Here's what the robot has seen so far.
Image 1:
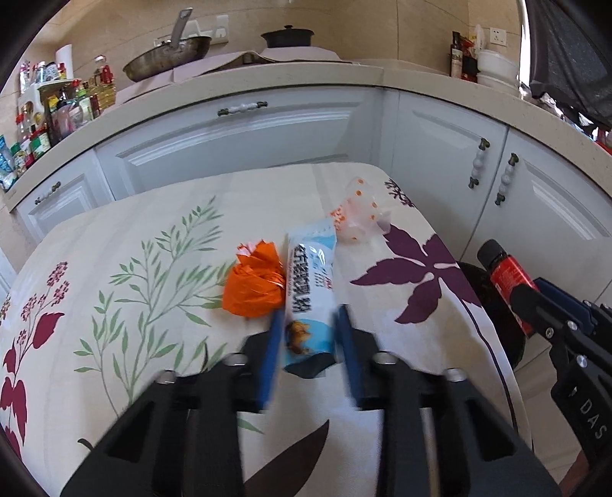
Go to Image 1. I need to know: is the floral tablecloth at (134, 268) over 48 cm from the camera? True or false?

False.

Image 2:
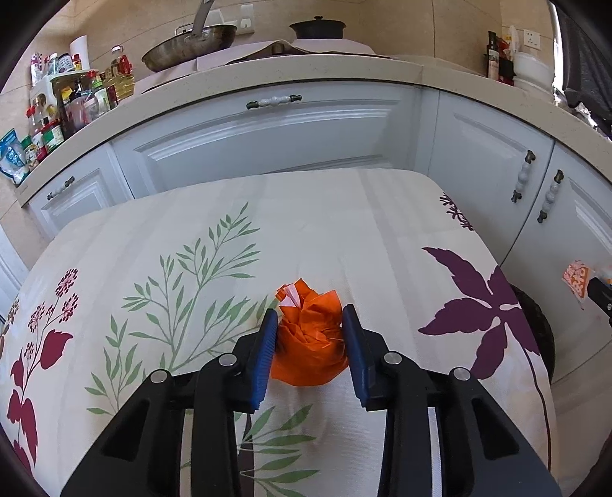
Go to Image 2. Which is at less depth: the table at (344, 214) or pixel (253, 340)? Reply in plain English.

Of pixel (253, 340) and the table at (344, 214), the one nearer the lens is pixel (253, 340).

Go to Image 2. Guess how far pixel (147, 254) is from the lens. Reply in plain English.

The z-distance from the camera to pixel (147, 254) is 20.6 cm.

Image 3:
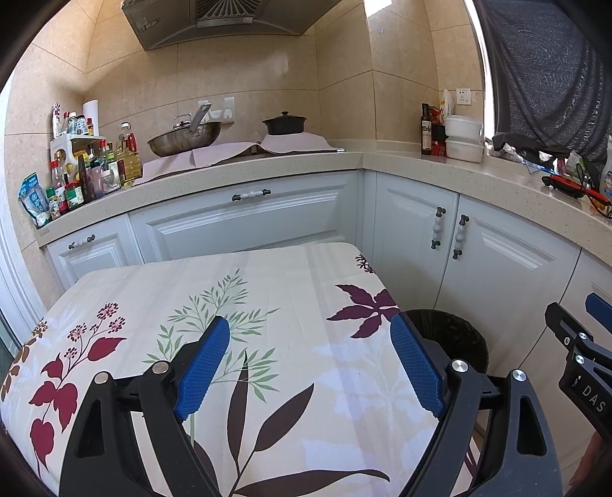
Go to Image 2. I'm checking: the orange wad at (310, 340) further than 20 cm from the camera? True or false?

False.

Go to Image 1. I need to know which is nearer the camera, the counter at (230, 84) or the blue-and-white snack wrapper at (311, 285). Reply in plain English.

In the comparison between the counter at (230, 84) and the blue-and-white snack wrapper at (311, 285), the closer to the camera is the blue-and-white snack wrapper.

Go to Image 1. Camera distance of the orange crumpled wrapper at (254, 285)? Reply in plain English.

Measured from the camera, the orange crumpled wrapper at (254, 285) is 13.3 cm away.

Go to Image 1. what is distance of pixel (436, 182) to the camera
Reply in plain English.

The z-distance from the camera to pixel (436, 182) is 52.2 cm.

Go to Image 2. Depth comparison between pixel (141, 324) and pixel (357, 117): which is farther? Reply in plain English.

Of pixel (141, 324) and pixel (357, 117), the more remote from the camera is pixel (357, 117).

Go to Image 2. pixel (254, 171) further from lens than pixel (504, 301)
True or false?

True.

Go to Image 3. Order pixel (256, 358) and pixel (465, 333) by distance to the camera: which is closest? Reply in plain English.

Out of pixel (256, 358) and pixel (465, 333), closest to the camera is pixel (256, 358).

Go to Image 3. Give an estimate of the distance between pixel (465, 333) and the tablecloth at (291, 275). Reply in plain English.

A string stretched from pixel (465, 333) to the tablecloth at (291, 275) would measure 45.8 cm.

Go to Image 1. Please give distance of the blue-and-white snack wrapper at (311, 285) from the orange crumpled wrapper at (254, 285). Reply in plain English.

The vector from the blue-and-white snack wrapper at (311, 285) to the orange crumpled wrapper at (254, 285) has a length of 3.3 cm.

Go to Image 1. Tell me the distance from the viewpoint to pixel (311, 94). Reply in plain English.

Pixel (311, 94) is at a depth of 49.2 cm.

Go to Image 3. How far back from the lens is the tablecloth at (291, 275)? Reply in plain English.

The camera's distance to the tablecloth at (291, 275) comes out to 40.5 cm.

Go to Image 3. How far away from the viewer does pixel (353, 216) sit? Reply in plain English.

Pixel (353, 216) is at a depth of 86.9 cm.

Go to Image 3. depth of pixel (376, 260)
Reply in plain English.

The distance between the lens and pixel (376, 260) is 87.4 cm.

